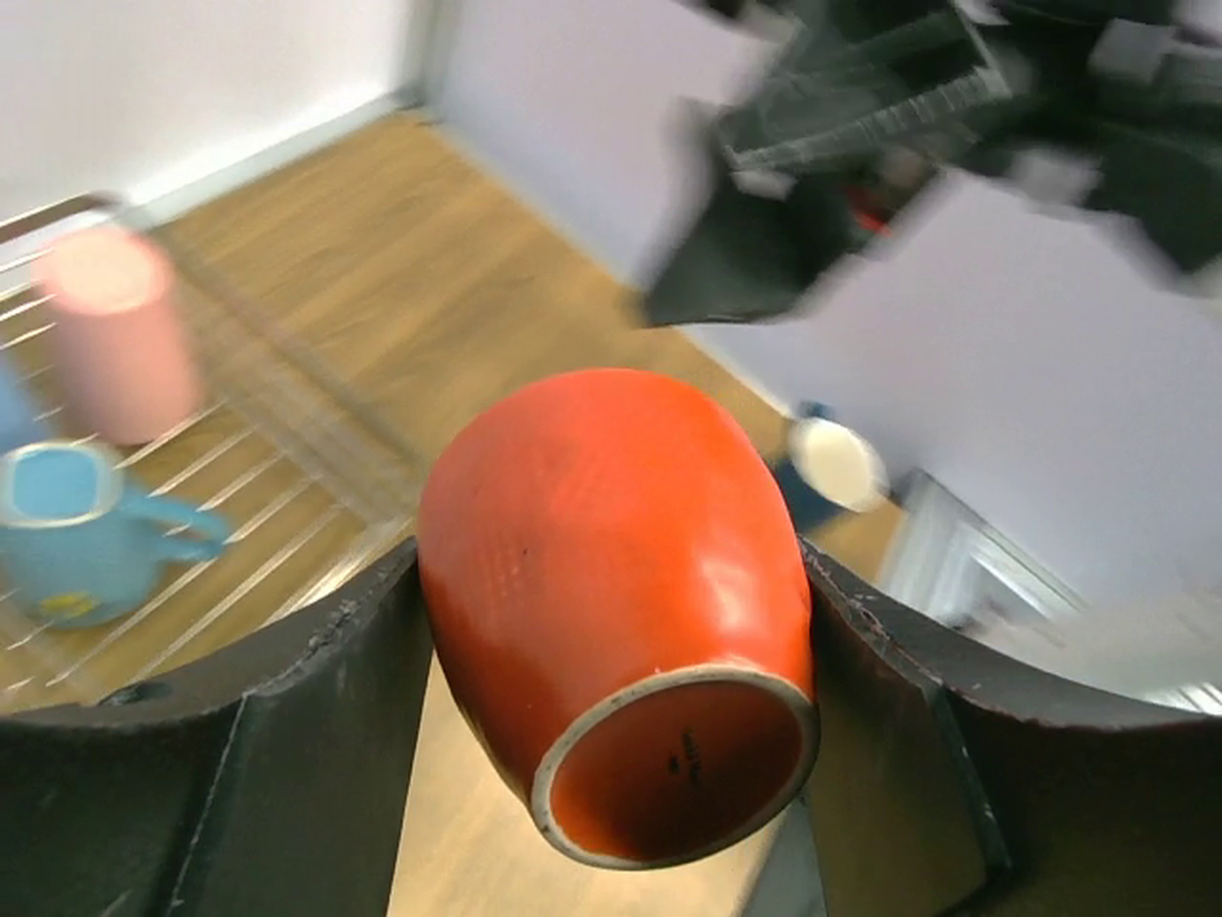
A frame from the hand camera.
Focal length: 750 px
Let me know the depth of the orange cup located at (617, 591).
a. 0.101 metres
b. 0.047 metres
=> a.
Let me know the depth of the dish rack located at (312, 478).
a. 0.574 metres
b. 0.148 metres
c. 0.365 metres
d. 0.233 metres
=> a.
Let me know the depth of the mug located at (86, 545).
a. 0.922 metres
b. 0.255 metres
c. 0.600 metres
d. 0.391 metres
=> d.
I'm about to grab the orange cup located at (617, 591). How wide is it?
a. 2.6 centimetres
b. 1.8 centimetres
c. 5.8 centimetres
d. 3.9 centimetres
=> c.
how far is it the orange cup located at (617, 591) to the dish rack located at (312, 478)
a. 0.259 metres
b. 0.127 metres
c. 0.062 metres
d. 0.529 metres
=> d.
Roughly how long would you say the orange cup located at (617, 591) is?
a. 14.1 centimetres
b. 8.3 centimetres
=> b.
